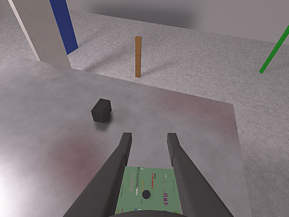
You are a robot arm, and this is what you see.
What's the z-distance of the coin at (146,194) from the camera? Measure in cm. Looks like 35.1 cm.
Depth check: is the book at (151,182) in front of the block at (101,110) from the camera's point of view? Yes.
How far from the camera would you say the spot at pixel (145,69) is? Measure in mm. Close to 2509 mm.
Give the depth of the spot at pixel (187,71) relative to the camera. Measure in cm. Roughly 252.7 cm.
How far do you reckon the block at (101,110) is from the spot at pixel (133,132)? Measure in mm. Estimated: 124 mm.
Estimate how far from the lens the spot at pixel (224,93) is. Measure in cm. Its depth is about 214.9 cm.
